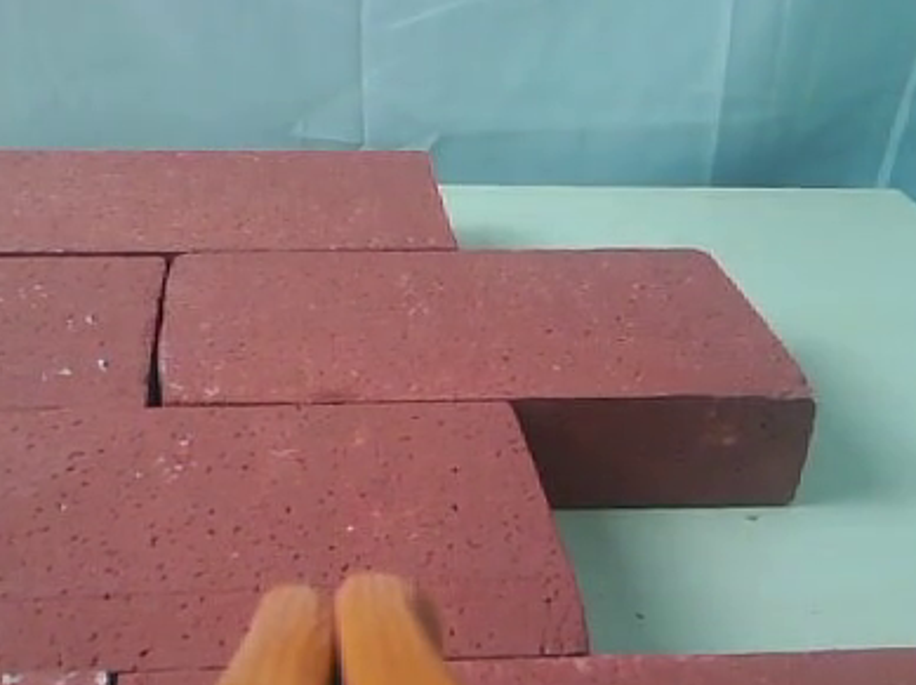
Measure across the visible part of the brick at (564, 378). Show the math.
True span ≈ 23.0 cm
Edge pixels: (163, 384), (801, 376)
Span in the image = √((801 - 163)² + (384 - 376)²) = 638 px
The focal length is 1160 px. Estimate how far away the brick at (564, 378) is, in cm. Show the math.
Distance = focal length · true span / span in the image = 1160 · 23.0 / 638 = 41.8 cm
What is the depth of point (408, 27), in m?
0.70
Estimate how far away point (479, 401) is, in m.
0.40
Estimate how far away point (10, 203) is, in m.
0.53
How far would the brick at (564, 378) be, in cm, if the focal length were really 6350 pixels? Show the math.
Distance = focal length · true span / span in the image = 6350 · 23.0 / 638 = 228.9 cm
